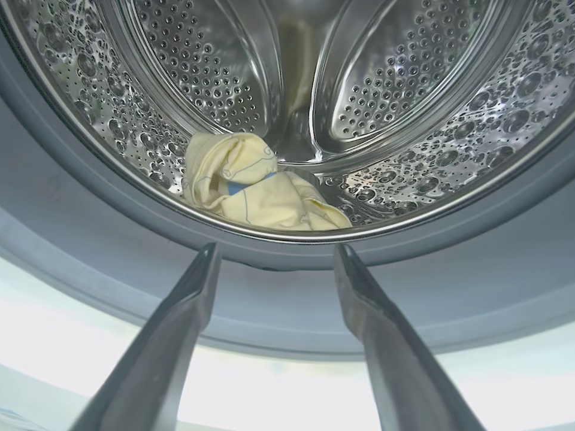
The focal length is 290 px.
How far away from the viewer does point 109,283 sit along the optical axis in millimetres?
142

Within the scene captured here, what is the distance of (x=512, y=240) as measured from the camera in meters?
0.137

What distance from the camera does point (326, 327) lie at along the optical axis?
0.154m

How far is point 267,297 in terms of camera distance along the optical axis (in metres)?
0.166

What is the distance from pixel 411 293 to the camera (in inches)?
6.00

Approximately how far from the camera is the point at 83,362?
166 millimetres

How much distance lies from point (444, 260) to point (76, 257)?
0.182 meters

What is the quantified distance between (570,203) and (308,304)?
126 mm

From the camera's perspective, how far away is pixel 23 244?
0.119m

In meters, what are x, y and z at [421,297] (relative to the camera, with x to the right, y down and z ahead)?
(0.065, 0.040, 0.147)

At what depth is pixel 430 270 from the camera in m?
0.155

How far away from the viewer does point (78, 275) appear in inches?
5.29

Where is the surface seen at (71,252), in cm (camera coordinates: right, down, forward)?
(-10.3, 1.8, 13.4)

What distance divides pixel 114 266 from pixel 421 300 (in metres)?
0.157

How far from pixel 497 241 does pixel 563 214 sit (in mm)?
28

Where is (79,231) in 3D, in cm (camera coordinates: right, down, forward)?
(-10.9, 0.8, 14.7)
